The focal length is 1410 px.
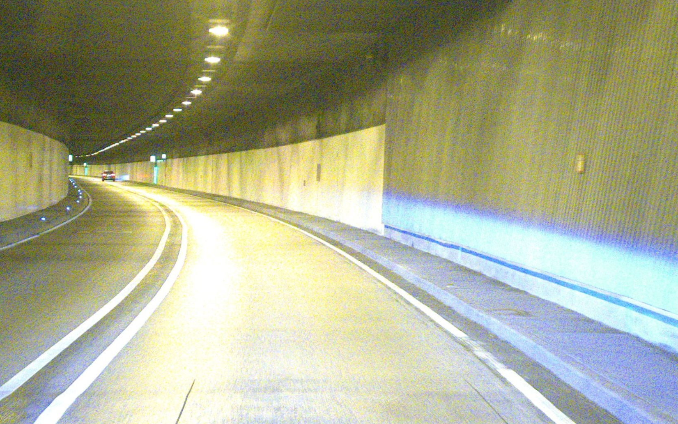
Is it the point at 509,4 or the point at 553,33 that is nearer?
the point at 553,33

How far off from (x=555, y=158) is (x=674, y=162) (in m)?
4.83

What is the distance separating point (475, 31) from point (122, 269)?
22.3 ft

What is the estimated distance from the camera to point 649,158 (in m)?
12.3

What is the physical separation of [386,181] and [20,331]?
21.5m

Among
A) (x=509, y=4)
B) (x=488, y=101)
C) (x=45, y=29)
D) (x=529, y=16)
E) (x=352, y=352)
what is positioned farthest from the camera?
(x=45, y=29)

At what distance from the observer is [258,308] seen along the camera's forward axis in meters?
16.0

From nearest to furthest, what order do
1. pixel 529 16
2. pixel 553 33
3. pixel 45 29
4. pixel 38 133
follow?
pixel 553 33 < pixel 529 16 < pixel 45 29 < pixel 38 133

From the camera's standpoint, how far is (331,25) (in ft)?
102

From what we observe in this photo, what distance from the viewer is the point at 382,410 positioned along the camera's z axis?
908 cm

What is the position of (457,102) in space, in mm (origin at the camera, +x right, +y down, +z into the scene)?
(2019, -1853, 24066)

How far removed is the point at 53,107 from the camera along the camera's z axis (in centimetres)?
4927

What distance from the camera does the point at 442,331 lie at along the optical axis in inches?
548

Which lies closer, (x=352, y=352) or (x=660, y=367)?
(x=660, y=367)

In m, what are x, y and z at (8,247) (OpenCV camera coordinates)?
(-6.60, 0.70, 28.00)

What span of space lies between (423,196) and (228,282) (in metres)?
8.61

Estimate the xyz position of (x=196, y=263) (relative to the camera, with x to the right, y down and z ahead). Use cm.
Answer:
(-242, 87, 2400)

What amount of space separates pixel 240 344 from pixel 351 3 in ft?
50.8

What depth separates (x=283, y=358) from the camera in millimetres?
11688

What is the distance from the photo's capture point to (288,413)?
29.7 feet

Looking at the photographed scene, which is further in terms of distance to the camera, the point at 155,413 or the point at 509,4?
the point at 509,4

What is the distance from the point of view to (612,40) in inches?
538

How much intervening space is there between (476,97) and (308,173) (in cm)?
3234
